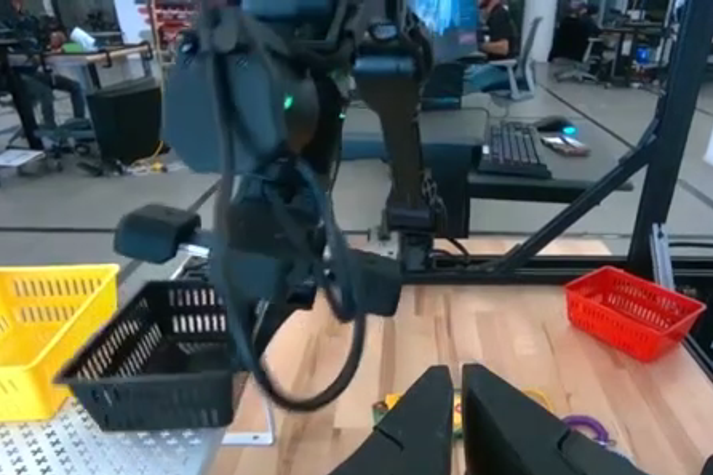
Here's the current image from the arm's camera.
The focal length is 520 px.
Operator: From this photo, how wide is the red basket (cm)? Just the number.
Robot: 15.6
Operator: From the camera, how far is the red basket (cm)? Just the number.
Robot: 64.2
